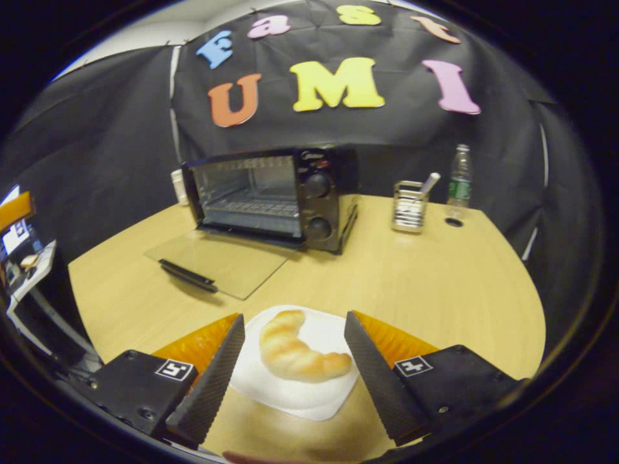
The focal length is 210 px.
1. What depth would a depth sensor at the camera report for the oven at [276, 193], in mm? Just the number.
522
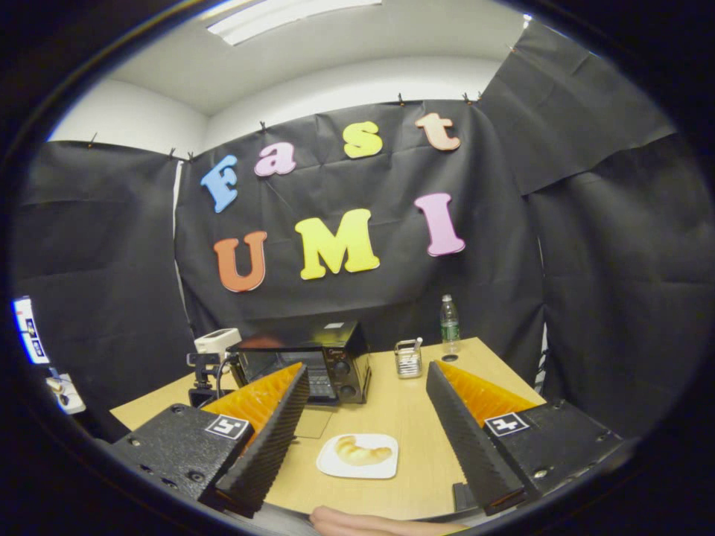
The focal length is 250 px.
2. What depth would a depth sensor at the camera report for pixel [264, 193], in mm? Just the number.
1128
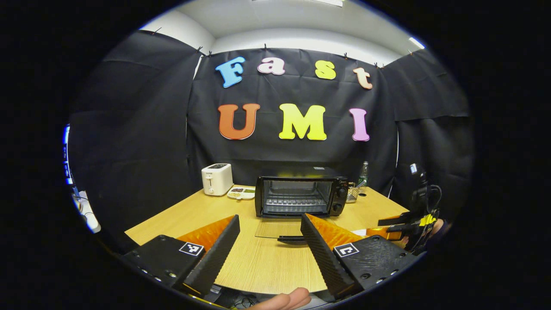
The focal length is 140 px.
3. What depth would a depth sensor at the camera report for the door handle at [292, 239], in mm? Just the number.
293
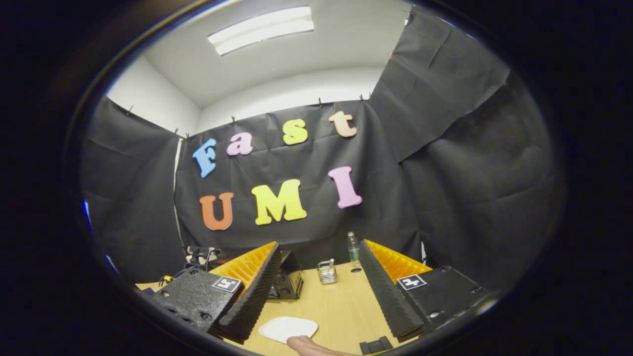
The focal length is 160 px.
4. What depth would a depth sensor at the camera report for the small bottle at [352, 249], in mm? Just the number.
704
